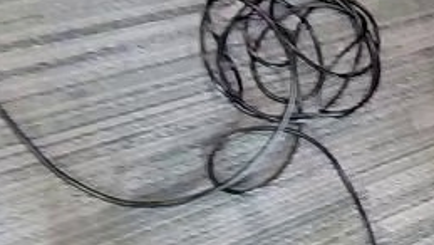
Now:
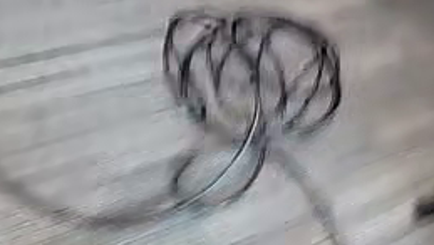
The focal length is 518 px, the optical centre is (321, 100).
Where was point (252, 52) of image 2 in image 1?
[289, 32]
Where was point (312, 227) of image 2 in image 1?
[347, 215]
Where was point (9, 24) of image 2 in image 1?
[49, 1]
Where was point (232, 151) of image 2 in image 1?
[265, 136]
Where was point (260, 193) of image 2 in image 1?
[295, 179]
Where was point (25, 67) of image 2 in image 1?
[65, 46]
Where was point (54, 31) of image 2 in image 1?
[93, 8]
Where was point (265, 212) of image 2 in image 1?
[299, 198]
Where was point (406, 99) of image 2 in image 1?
out of view
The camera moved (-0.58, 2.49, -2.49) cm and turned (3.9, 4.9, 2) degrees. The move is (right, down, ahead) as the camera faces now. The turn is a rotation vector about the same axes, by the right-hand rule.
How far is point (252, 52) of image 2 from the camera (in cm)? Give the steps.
Match in image 1: (289, 32)
Lens distortion: small
Without the rotation = (289, 32) rotated by (-3.9, -4.9, -2) degrees = (243, 69)
Parallax in y = 69 − 52 = 17 px
Pixels from centre = 69 − 100 = -31 px
Depth = (focal length × move down − pixels from centre × move ahead) ÷ parallax = (518 × 2.49 − (-31) × (-2.49)) ÷ 17 = (1289.82 − 77.19) ÷ 17 = 1212.63 ÷ 17 = 71.3 cm
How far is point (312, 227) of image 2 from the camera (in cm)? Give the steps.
Match in image 1: (347, 215)
Lens distortion: small
Without the rotation = (347, 215) rotated by (-3.9, -4.9, -2) degrees = (307, 252)
Parallax in y = 252 − 227 = 25 px
Pixels from centre = 252 − 100 = 152 px
Depth = (focal length × move down − pixels from centre × move ahead) ÷ parallax = (518 × 2.49 − 152 × (-2.49)) ÷ 25 = (1289.82 − (-378.48)) ÷ 25 = 1668.3 ÷ 25 = 66.7 cm
